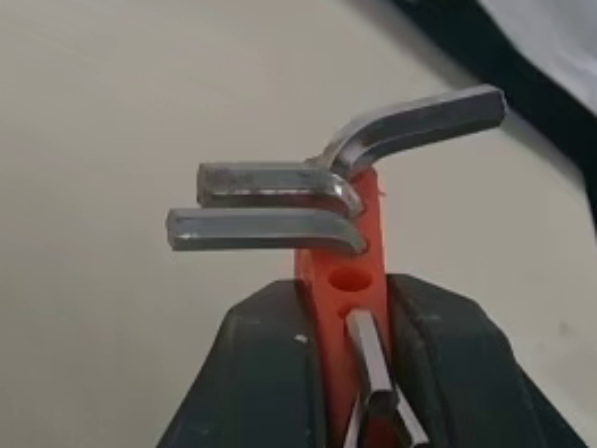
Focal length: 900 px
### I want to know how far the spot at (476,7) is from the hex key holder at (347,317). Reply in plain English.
Taking depth into account, the spot at (476,7) and the hex key holder at (347,317) are 56.2 cm apart.

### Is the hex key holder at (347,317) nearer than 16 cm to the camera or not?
yes

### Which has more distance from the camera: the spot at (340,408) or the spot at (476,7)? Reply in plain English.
Of the spot at (476,7) and the spot at (340,408), the one farther from the camera is the spot at (476,7).

